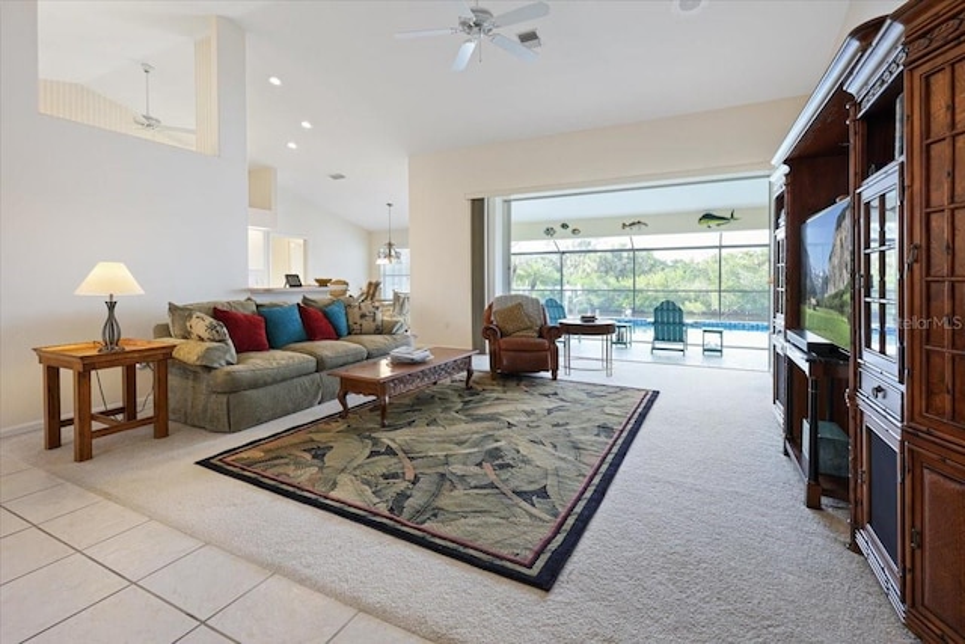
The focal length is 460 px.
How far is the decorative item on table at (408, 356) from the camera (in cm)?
400.0
